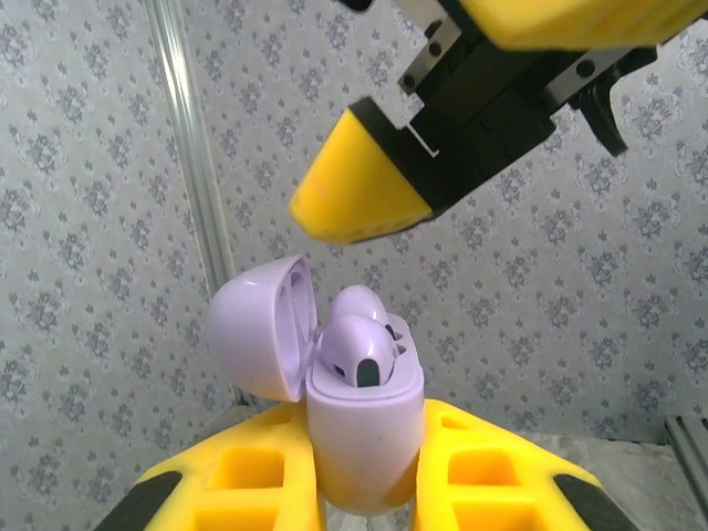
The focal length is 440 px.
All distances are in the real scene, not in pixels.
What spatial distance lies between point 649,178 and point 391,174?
1.748 ft

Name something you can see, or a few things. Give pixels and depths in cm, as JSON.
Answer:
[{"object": "pale purple charging case", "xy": [366, 431], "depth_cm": 6.6}]

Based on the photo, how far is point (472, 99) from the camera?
175 mm

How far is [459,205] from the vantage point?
660mm

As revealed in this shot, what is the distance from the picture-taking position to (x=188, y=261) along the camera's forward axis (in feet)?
2.583

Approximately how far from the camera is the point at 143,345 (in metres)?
0.685

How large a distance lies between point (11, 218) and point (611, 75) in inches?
24.89

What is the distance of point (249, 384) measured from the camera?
0.071 m

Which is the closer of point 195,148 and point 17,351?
point 17,351

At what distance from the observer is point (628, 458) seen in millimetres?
559

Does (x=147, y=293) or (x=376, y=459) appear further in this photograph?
(x=147, y=293)

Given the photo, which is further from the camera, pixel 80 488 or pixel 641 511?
pixel 80 488

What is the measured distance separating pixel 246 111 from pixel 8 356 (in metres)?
0.494

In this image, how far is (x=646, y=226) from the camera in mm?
579

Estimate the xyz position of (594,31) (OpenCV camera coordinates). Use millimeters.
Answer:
(46, -46, 83)

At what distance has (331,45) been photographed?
2.187 ft

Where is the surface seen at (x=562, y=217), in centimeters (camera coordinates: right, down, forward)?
(28.8, -6.9, 61.3)
